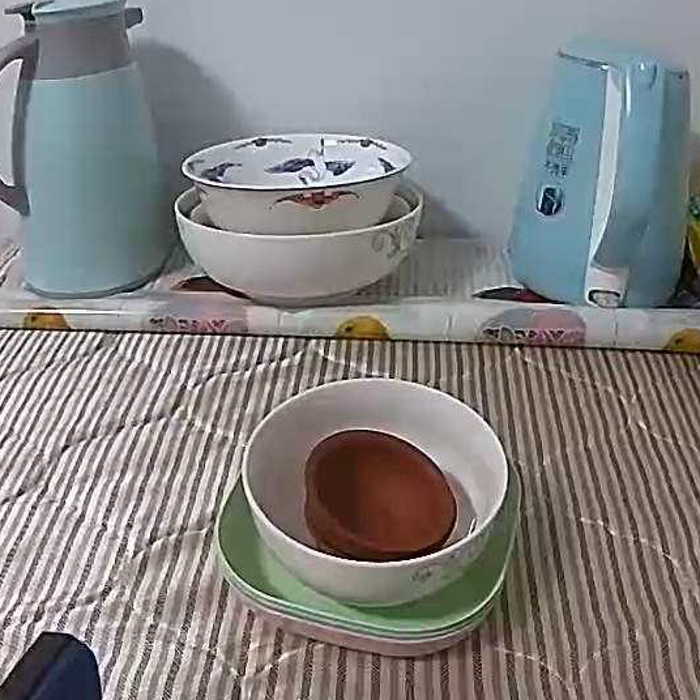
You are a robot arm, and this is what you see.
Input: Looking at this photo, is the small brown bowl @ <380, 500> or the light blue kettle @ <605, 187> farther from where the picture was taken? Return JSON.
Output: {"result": "light blue kettle"}
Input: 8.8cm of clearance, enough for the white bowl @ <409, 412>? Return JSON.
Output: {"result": false}
